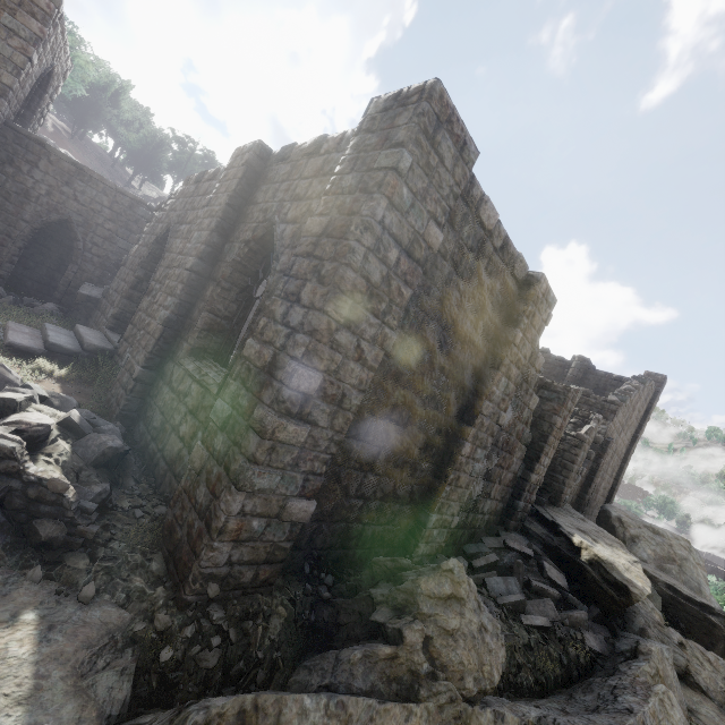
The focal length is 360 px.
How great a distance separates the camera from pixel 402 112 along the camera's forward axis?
189 inches

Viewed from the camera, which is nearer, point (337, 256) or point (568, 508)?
point (337, 256)

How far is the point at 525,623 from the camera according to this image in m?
7.95

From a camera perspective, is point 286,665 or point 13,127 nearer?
point 286,665

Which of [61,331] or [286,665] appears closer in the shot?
[286,665]

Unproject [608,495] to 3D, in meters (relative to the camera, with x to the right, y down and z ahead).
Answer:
(17.39, 9.39, 25.58)

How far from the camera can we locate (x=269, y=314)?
203 inches

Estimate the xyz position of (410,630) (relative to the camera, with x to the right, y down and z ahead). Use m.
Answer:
(0.58, 3.21, 4.35)

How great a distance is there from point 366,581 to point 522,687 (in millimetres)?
4326

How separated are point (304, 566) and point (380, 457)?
2.07m

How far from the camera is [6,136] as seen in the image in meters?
13.5

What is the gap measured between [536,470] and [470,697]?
818 cm

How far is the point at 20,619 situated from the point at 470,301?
7159mm

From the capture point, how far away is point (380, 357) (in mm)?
5242

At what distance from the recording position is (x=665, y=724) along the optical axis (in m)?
6.25

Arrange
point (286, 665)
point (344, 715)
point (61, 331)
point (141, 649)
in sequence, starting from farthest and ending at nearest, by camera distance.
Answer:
point (61, 331), point (286, 665), point (141, 649), point (344, 715)

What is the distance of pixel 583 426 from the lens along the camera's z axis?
52.2 ft

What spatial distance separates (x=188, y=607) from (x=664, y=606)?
65.7 feet

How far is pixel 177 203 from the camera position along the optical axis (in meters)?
12.1

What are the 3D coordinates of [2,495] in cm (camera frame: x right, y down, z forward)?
(-397, 147, 400)

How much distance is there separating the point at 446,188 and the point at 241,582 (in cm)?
604

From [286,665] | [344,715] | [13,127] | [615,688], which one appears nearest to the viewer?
[344,715]

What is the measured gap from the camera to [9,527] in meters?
3.99
